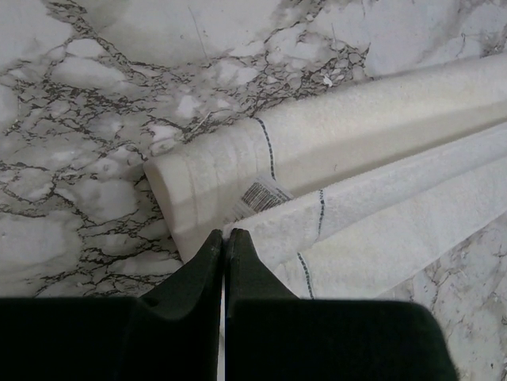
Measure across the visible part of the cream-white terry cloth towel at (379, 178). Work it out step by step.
Actual size ~ 16.1 cm
Opposite edges: (356, 87), (405, 277)
Apparent size = sqrt((405 - 356)**2 + (277 - 87)**2) = 196 px
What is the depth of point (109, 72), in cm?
18.6
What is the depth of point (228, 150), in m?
0.210
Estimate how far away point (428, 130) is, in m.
0.296
